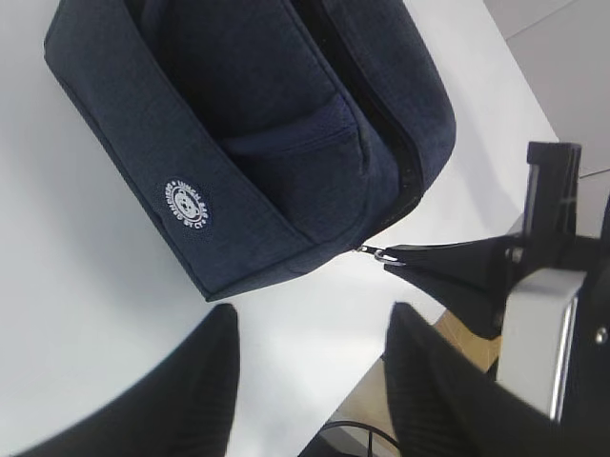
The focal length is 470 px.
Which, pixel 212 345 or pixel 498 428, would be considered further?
pixel 212 345

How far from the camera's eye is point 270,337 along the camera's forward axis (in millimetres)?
397

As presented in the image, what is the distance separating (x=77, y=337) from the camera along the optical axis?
1.040 feet

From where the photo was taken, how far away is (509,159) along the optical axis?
68.1cm

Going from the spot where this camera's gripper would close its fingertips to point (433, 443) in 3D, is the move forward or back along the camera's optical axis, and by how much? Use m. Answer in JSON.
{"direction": "back", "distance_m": 0.037}

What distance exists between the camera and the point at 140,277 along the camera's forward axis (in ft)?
1.140

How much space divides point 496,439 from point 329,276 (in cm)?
38.4

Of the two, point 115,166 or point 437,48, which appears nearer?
point 115,166

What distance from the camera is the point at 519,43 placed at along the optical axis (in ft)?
2.583

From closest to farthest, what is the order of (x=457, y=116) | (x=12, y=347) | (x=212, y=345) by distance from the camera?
(x=212, y=345) → (x=12, y=347) → (x=457, y=116)

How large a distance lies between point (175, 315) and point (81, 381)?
74mm

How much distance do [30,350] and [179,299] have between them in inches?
3.97

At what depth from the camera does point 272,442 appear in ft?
1.244

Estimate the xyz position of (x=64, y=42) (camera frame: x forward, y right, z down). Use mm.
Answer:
(280, -142, -101)

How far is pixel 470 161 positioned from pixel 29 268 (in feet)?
1.701

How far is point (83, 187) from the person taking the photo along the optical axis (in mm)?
338

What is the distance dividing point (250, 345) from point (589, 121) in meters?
0.734

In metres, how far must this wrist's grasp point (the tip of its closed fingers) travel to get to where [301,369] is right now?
0.306

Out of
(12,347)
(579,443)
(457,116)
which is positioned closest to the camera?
(579,443)

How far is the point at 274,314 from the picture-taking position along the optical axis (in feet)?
1.327

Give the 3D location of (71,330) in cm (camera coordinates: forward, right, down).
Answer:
(31.6, -15.6, 7.9)

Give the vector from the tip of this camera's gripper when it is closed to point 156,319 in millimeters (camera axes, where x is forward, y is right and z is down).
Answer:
(228, -112, 44)

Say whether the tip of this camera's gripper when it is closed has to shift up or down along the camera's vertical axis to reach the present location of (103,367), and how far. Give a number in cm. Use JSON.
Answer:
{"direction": "down", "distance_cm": 7.0}

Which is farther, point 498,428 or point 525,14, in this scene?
point 525,14

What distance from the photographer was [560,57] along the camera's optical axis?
770 millimetres

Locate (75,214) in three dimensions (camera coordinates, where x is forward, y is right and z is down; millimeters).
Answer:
(332, -161, 1)

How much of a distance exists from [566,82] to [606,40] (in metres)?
0.091
